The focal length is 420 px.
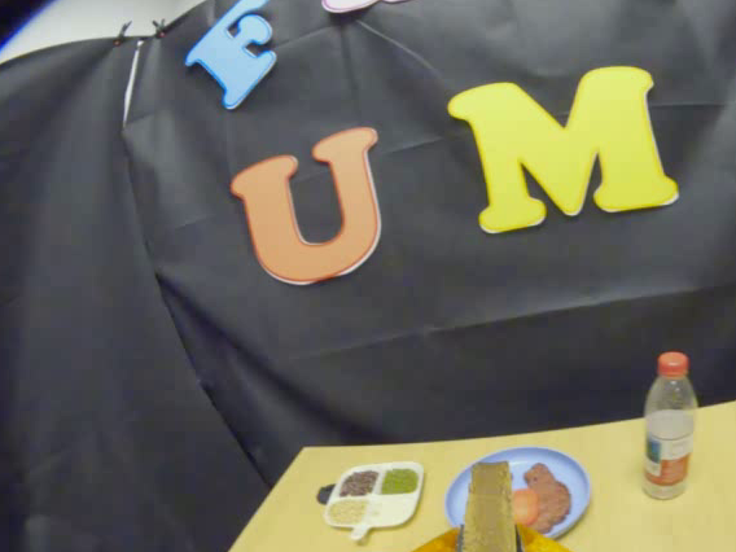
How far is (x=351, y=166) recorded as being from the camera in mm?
802

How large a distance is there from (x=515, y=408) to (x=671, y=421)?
1.433 feet

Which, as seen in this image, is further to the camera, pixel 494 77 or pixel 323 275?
pixel 323 275

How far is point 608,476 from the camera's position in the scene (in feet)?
1.513

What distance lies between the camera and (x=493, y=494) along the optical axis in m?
0.125

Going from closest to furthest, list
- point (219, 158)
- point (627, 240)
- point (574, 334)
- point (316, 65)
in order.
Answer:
point (627, 240)
point (574, 334)
point (316, 65)
point (219, 158)

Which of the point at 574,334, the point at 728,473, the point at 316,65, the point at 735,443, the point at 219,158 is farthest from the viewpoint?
the point at 219,158

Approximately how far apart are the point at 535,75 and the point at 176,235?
0.837 m

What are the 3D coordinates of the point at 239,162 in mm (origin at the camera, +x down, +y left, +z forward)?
(-296, 306, 880)

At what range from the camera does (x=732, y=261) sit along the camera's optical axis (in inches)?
21.64

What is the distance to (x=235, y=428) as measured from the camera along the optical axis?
3.159 ft

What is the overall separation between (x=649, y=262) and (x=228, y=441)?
1.056 meters

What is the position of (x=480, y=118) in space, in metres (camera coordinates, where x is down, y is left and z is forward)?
(-0.335, -0.177, 0.692)

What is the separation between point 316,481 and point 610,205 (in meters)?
0.803

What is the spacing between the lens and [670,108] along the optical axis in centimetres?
54.9

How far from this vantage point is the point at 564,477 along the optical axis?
475 mm

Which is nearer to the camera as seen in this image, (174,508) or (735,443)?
(735,443)

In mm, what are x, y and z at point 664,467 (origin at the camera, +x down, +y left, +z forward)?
(258, -343, 354)

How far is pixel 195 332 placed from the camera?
3.106 ft

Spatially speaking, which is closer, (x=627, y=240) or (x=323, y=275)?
(x=627, y=240)

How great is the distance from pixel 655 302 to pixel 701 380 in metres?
0.227

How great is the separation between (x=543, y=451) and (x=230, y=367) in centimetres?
74.0

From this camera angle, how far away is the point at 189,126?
0.909 metres
